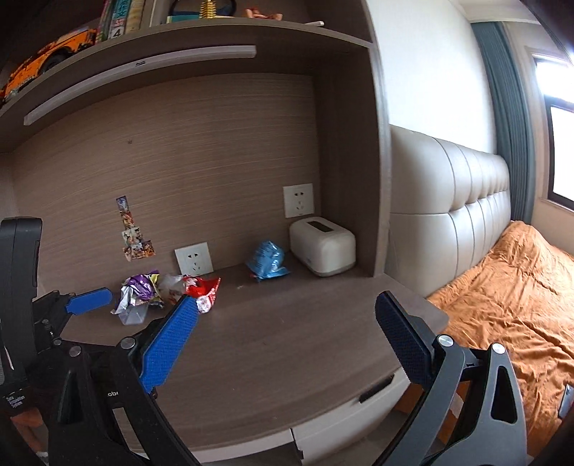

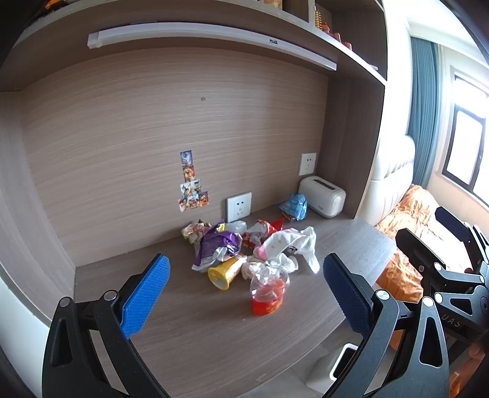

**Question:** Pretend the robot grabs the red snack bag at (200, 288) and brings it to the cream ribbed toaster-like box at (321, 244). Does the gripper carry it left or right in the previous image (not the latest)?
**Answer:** right

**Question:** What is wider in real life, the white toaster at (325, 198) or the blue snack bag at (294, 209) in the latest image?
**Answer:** the white toaster

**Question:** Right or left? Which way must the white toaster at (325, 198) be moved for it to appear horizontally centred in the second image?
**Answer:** left

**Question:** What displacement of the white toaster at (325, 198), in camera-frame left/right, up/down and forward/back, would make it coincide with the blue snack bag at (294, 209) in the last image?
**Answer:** 11.9 cm to the left; 3.7 cm down; 2.5 cm back

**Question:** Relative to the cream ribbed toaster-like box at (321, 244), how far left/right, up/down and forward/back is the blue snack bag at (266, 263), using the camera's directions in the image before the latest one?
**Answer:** 12.0 cm to the left; 4.0 cm down; 1.3 cm forward

